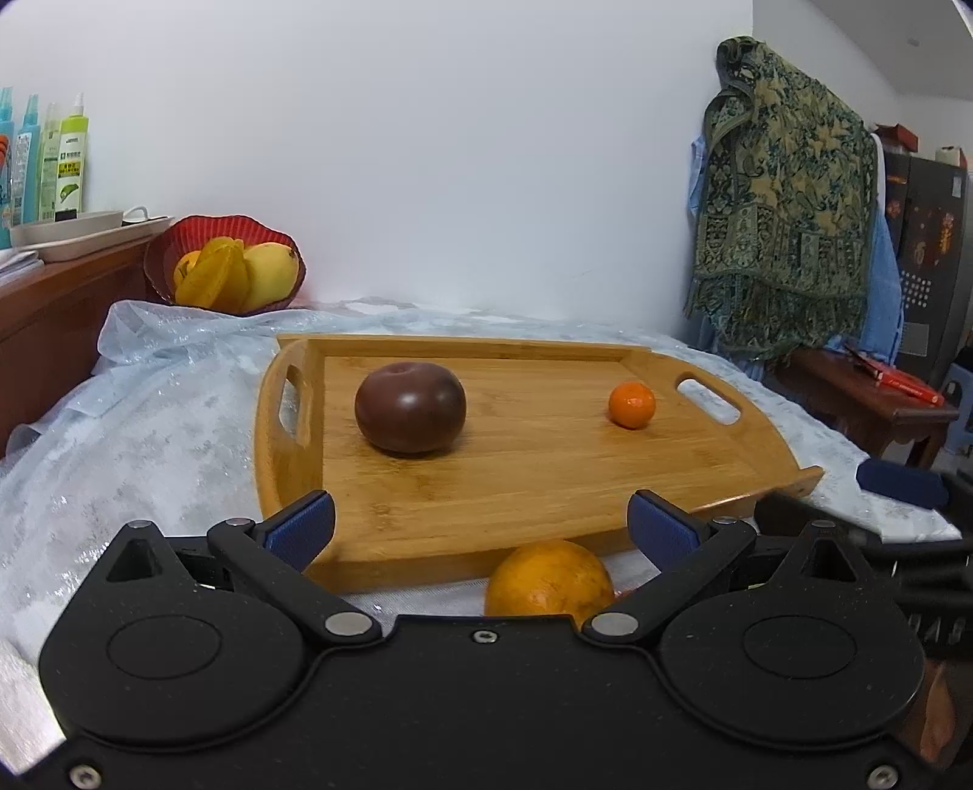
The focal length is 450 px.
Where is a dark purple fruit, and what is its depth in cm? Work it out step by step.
Position in the image: (410, 407)
Edges: (354, 409), (466, 409)
Apparent span = 466 - 354 = 112 px
Physical span ~ 6.6 cm
Depth = focal length * physical span / apparent span = 450 * 6.6 / 112 = 26.5 cm
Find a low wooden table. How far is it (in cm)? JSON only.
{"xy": [869, 407], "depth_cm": 54.0}
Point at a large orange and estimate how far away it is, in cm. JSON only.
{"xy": [547, 577], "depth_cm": 15.4}
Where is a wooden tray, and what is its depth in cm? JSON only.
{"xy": [517, 486], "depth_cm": 25.5}
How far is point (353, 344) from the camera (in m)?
0.38
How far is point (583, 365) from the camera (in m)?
0.45
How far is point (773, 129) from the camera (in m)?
0.65
